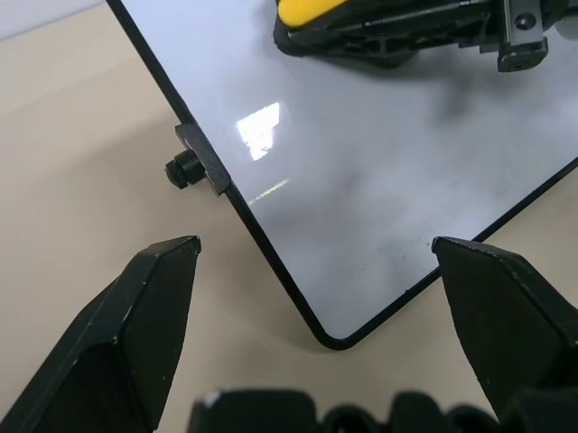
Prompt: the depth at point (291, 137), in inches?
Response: Approx. 6.2 inches

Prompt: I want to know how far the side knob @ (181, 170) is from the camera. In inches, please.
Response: Approx. 5.6 inches

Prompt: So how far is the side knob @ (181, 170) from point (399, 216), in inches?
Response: Approx. 4.0 inches

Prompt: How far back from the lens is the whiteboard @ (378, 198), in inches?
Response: Approx. 6.6 inches

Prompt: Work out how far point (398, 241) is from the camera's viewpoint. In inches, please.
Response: Approx. 6.7 inches

